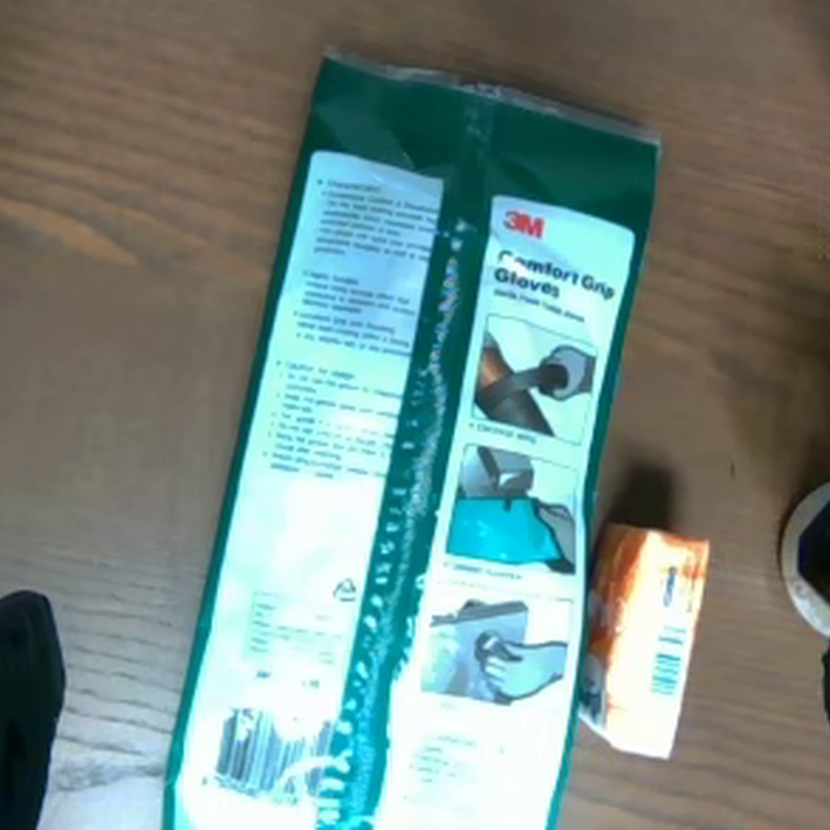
Ignore everything else; how wide is the small orange box?
=> around 3.4 cm
The small orange box — real length?
=> around 7.5 cm
How far back from the lens is the green glove package?
=> around 31.1 cm
How far from the camera would you say the small orange box is?
=> around 32.2 cm
